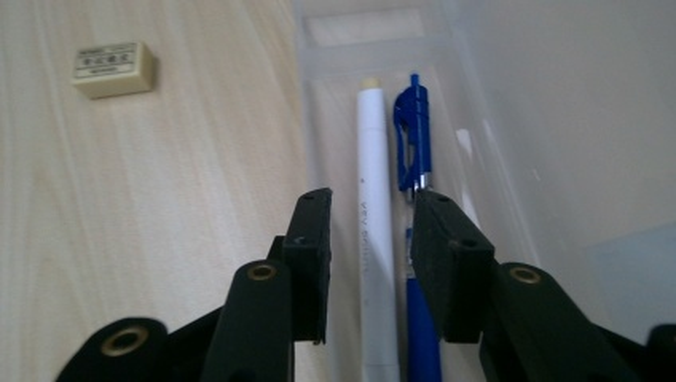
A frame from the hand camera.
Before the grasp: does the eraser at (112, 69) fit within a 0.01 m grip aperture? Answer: no
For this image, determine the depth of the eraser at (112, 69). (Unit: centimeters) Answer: 16.2 cm
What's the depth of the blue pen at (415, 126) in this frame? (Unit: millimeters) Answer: 150 mm
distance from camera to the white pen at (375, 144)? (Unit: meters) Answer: 0.146 m
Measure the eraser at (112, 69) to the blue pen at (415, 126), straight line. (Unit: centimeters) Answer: 14.3 cm
